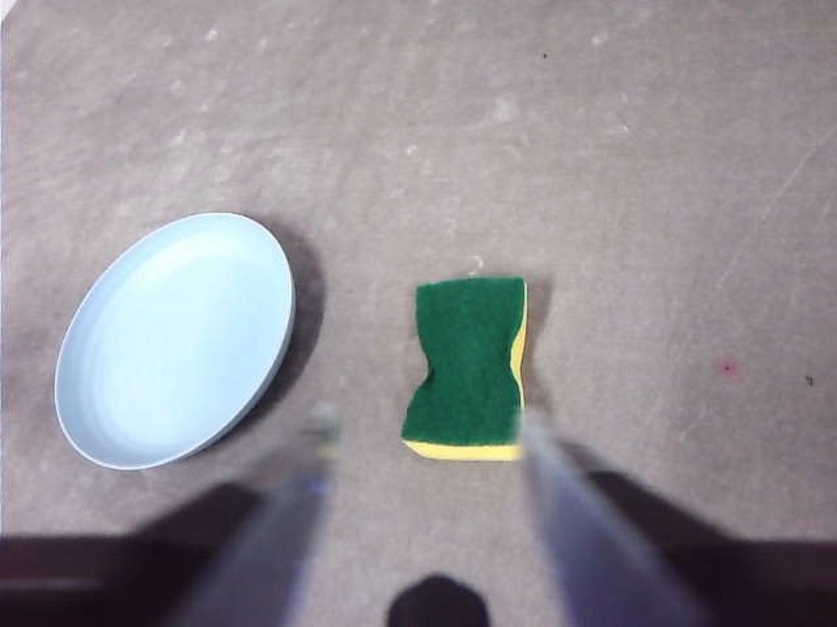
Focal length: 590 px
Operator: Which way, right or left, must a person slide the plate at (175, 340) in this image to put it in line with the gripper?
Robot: Right
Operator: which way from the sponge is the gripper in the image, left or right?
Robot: Left
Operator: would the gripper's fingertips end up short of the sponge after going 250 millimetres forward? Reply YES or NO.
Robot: NO
